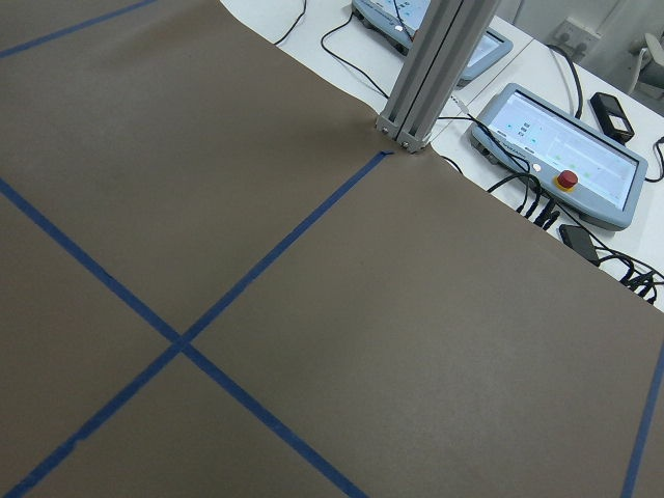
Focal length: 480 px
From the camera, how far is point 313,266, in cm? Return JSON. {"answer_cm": 49.2}
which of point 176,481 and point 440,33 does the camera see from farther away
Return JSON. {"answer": "point 440,33"}
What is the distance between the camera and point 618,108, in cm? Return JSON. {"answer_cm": 99.5}
